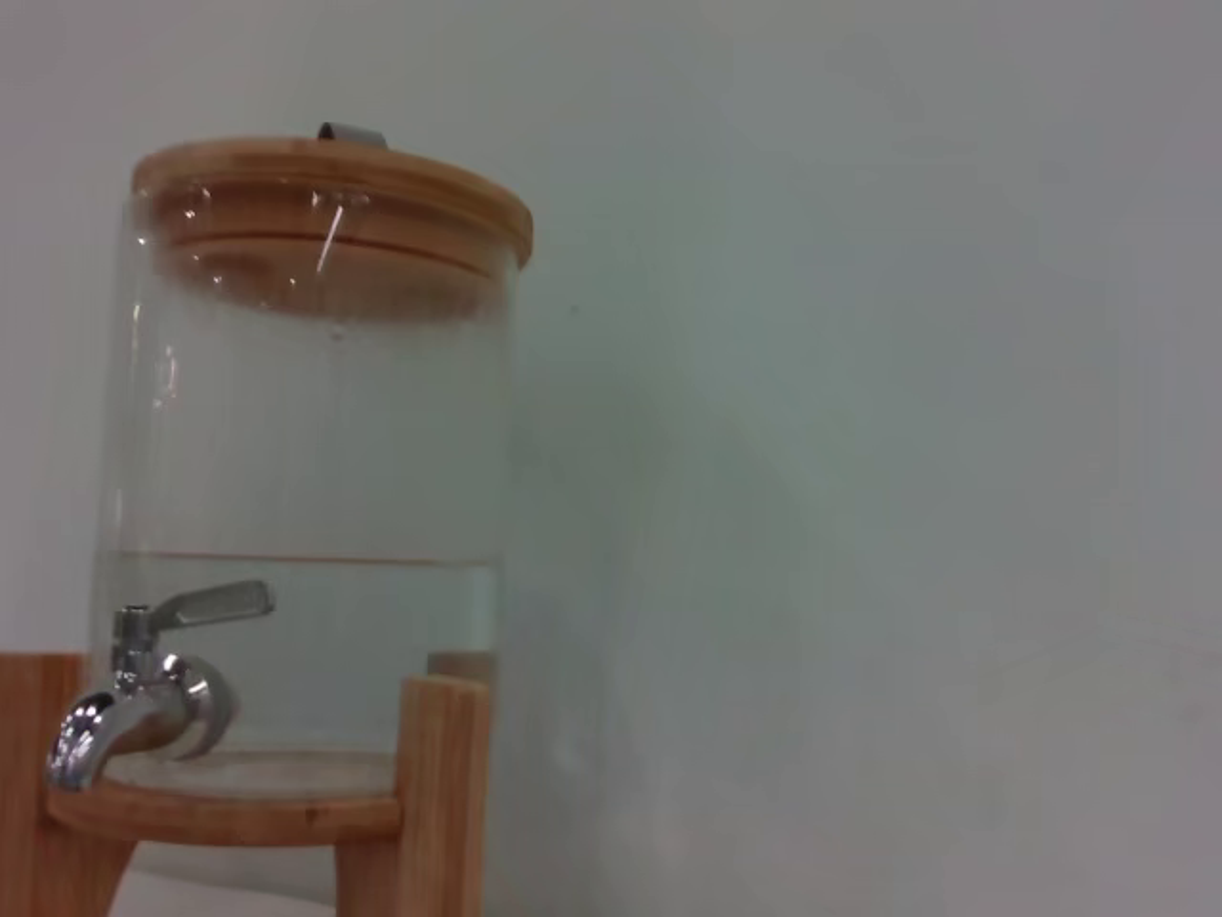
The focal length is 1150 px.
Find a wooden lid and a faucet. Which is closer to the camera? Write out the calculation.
Wooden lid: at (455, 191), depth ≈ 42.1 cm
Faucet: at (167, 702), depth ≈ 36.2 cm
Comparison: 36.2 < 42.1
Closer: faucet
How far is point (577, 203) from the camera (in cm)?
57.9
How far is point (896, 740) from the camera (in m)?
0.507
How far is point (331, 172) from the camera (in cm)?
39.5
